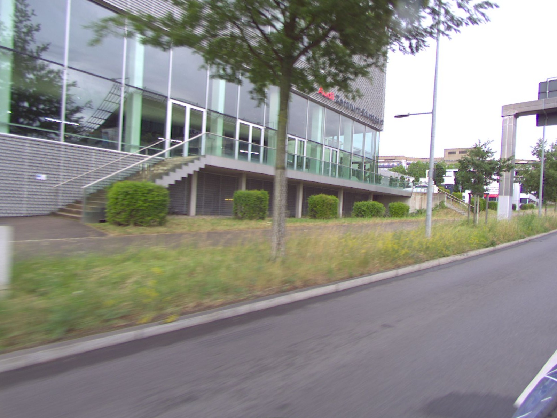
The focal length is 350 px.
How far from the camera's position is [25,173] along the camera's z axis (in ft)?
45.9

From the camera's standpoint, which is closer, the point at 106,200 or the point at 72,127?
the point at 106,200

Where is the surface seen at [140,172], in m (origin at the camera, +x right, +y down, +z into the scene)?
(-6.79, -1.73, 17.01)

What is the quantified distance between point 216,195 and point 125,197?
9937 millimetres

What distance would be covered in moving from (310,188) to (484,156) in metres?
13.9

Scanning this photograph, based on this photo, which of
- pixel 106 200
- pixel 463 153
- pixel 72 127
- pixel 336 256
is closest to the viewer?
pixel 336 256

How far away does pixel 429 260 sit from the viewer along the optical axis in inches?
354

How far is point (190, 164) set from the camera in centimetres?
1534

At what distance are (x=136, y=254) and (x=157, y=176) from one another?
8.33 metres

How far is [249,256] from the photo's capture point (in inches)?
293

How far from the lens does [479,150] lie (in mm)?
16593

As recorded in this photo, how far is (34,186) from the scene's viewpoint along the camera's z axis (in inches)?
561

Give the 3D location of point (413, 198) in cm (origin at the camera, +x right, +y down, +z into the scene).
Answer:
(1371, -105, 3500)

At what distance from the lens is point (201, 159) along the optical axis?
15.8 m

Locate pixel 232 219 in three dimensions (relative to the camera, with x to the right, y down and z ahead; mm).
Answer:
(-2145, 470, 16019)

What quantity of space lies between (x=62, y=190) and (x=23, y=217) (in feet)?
6.25

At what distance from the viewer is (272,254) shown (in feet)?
24.0

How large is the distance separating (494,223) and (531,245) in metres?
2.48

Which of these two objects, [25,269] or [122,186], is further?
[122,186]

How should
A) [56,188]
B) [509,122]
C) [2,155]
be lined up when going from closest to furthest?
[2,155] < [56,188] < [509,122]

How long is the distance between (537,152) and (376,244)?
31.9 metres

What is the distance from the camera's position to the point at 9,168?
13.6m
